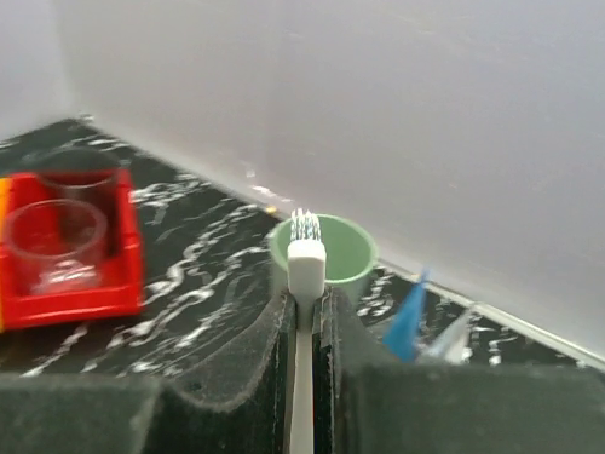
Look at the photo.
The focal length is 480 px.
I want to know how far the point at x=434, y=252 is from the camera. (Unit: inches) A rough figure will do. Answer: around 24 inches
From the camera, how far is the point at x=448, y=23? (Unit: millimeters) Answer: around 491 millimeters
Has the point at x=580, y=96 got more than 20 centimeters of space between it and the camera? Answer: yes
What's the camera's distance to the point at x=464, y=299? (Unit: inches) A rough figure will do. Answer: around 23 inches
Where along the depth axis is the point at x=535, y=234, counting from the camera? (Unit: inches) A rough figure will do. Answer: around 21 inches
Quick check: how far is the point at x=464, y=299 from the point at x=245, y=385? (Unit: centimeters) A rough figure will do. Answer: around 56 centimeters
